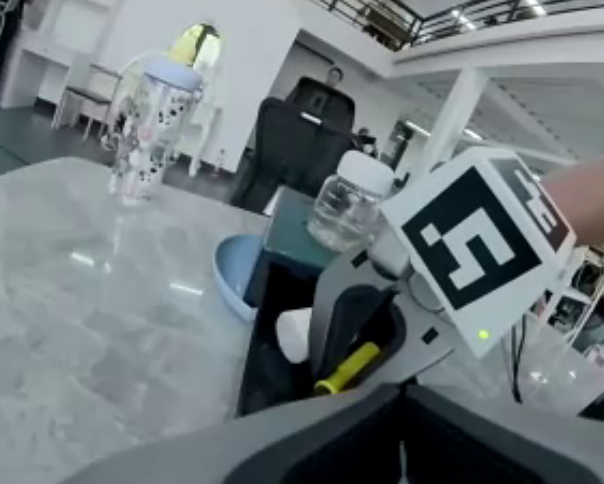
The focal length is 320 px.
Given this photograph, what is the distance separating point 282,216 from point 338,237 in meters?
0.07

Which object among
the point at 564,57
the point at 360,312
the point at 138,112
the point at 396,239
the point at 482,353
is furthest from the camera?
the point at 564,57

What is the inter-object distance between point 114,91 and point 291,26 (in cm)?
202.0

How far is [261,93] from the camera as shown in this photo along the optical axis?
363.4 cm

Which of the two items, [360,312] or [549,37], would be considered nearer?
[360,312]

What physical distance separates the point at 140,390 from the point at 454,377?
1.064 ft

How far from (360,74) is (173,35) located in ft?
10.11

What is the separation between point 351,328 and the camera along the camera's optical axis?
0.23 meters

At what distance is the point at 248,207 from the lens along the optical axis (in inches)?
65.32

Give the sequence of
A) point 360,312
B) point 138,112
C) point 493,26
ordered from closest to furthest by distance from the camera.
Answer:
point 360,312
point 138,112
point 493,26

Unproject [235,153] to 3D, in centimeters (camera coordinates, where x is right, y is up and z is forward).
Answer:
(-79.8, 101.2, 381.0)

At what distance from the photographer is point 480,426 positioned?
68 mm

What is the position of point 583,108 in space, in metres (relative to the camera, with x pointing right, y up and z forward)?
(2.985, 1.489, 2.471)

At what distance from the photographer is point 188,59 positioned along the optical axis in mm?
411

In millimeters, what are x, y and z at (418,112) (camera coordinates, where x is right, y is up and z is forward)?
(1926, 2265, 5090)

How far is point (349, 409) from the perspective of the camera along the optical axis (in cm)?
8.8

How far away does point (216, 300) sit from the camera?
364mm

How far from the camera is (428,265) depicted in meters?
0.15

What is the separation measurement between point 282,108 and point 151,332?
1341mm

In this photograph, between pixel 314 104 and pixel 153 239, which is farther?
pixel 314 104

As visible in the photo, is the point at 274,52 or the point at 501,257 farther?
the point at 274,52

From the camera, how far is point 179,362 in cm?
26.6

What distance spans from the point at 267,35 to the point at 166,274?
3.83 meters
